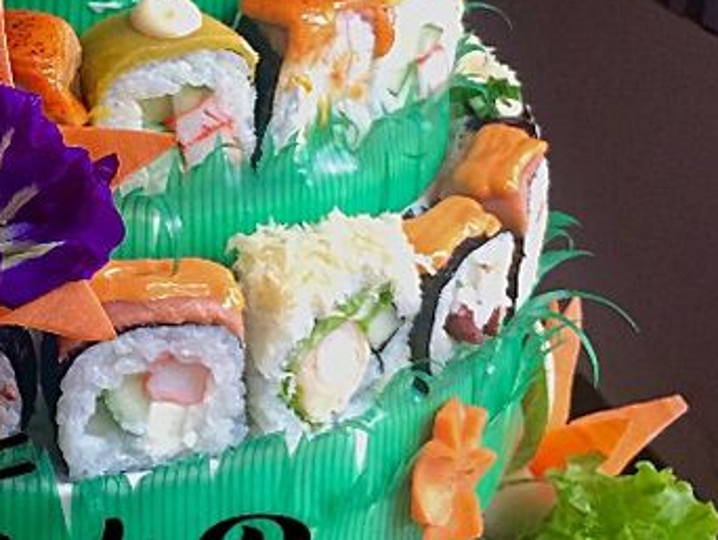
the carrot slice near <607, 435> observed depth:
0.74 m
